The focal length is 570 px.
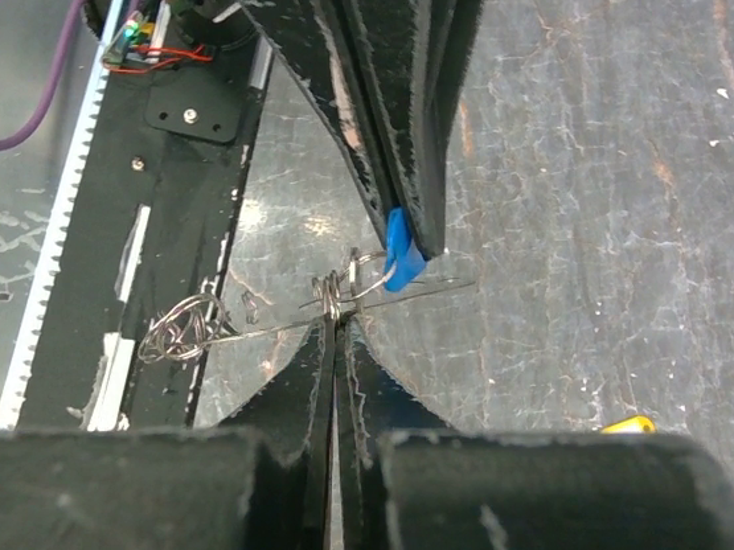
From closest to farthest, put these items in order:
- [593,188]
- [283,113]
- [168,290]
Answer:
[168,290] < [283,113] < [593,188]

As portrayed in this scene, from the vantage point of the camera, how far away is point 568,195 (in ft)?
1.533

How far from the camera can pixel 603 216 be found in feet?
1.541

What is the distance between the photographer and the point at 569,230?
464 millimetres

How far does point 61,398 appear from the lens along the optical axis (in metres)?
0.388

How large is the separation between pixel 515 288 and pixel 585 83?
186 millimetres

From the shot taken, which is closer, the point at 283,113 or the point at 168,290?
the point at 168,290

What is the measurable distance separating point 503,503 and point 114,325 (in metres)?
0.413

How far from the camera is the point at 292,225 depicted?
1.412ft

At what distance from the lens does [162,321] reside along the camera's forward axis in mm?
407

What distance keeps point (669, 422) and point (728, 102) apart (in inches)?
10.93

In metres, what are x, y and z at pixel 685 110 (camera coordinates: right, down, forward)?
(0.271, -0.140, 0.493)

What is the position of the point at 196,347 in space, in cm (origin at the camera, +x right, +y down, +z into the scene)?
(-12.4, 5.2, 40.9)

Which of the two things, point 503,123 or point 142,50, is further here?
point 503,123

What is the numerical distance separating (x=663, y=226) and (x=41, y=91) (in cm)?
49.9

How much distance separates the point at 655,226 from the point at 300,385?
0.456 m

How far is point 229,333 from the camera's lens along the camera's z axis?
414mm

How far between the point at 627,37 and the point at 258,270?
0.370 m

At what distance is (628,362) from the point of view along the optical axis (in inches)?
18.06

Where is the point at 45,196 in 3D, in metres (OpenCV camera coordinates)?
(-0.233, -0.057, 0.402)

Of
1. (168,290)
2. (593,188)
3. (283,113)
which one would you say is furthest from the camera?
(593,188)

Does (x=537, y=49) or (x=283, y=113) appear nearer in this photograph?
(x=283, y=113)

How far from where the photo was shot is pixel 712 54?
50.3cm
